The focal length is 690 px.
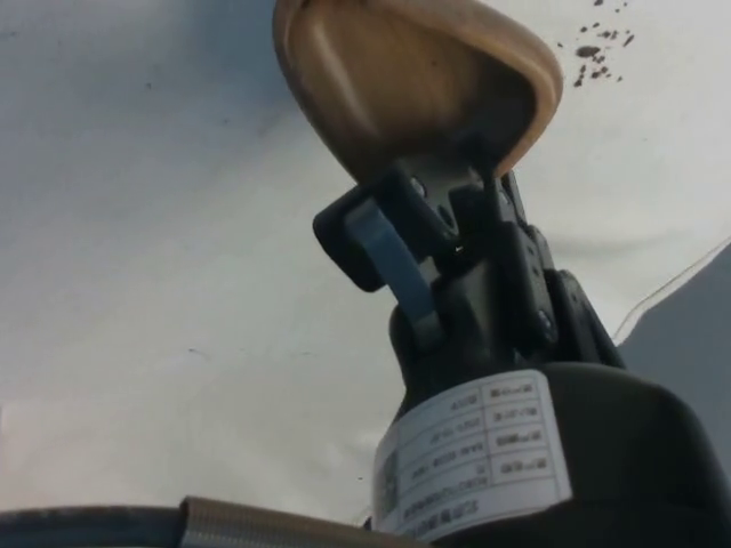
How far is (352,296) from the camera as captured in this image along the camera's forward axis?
41.9cm

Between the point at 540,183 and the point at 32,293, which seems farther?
the point at 540,183

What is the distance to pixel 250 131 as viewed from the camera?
0.969ft

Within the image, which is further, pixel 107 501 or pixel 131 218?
pixel 107 501

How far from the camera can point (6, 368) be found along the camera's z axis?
351 mm

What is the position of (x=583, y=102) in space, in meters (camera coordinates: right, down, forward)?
(0.112, -0.096, 0.363)

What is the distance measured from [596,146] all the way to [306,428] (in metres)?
0.293

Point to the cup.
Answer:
[423, 80]

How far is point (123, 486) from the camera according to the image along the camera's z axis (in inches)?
19.41

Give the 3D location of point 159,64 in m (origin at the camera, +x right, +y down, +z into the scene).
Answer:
(-0.076, -0.081, 0.256)

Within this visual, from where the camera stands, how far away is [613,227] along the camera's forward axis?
1.565 feet

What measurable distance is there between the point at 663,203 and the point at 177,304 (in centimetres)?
32.7

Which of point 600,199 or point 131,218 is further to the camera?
point 600,199

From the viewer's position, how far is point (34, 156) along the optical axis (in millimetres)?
266

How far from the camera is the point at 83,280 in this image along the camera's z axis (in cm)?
32.5

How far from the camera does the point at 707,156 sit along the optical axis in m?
0.453

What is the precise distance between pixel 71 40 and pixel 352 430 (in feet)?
1.309

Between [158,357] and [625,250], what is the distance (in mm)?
334
